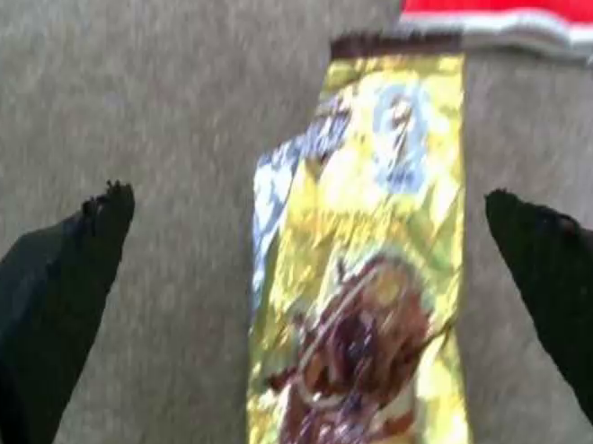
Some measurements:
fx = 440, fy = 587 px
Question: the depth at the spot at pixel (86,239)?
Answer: 0.092 meters

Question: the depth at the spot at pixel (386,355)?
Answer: 0.152 meters

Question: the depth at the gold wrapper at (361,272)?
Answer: 0.159 meters

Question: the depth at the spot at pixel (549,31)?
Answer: 0.225 meters

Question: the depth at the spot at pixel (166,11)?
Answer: 0.207 meters

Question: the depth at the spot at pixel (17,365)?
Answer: 0.069 meters

